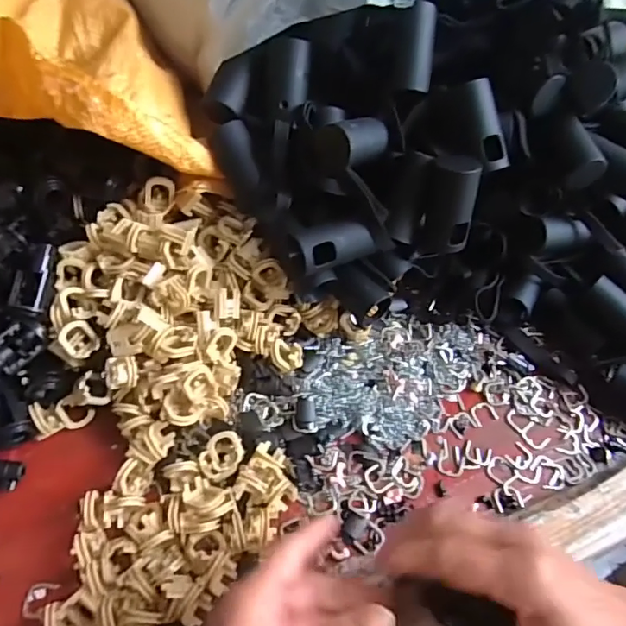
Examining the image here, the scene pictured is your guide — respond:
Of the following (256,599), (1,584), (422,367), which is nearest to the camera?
(256,599)

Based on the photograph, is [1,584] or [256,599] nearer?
[256,599]

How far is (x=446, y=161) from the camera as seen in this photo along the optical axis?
1.124ft

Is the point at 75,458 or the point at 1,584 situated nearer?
the point at 1,584

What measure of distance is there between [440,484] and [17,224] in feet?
1.194

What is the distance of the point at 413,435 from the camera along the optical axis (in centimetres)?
39.0

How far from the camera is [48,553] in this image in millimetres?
344

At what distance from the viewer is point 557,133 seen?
372mm

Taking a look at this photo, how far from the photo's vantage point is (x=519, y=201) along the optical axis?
39.4 centimetres

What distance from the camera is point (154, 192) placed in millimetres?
405

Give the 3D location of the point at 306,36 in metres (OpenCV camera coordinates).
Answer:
(-0.004, -0.196, 0.365)

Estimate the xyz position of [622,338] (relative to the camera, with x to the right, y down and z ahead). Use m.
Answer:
(0.249, 0.021, 0.412)

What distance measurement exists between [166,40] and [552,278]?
0.375 meters

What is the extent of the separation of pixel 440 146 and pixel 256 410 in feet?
0.753

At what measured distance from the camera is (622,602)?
0.827ft

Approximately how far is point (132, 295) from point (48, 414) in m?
0.101

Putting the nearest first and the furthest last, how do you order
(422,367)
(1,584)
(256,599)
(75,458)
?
1. (256,599)
2. (1,584)
3. (75,458)
4. (422,367)

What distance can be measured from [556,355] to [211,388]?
0.283 metres

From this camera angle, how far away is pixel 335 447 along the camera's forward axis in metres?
0.383

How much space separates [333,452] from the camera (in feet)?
1.250

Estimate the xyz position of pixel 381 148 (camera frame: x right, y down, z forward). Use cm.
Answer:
(4.7, -11.4, 35.5)

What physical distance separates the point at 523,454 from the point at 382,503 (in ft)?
0.385

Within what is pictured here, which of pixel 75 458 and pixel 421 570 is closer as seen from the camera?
pixel 421 570
